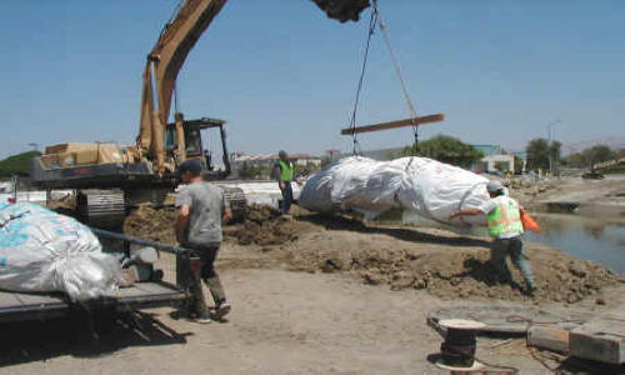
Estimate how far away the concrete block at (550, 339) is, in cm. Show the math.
Edges: (527, 332), (568, 341)
Actual size: about 34.6 cm
Apparent size = sqrt((568 - 527)^2 + (341 - 332)^2) = 42 px
Focal length: about 580 px
Depth = focal length * actual size / apparent size = 580 * 34.6 / 42 = 477.8 cm
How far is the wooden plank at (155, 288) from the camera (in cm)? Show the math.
Edges: (134, 285), (176, 291)
Actual size: about 36.9 cm
Apparent size = sqrt((176 - 134)^2 + (291 - 285)^2) = 42 px
Depth = focal length * actual size / apparent size = 580 * 36.9 / 42 = 509.6 cm
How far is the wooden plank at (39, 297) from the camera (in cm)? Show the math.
Edges: (22, 299), (66, 300)
Actual size: about 33.3 cm
Apparent size = sqrt((66 - 22)^2 + (300 - 299)^2) = 44 px
Depth = focal length * actual size / apparent size = 580 * 33.3 / 44 = 439.0 cm
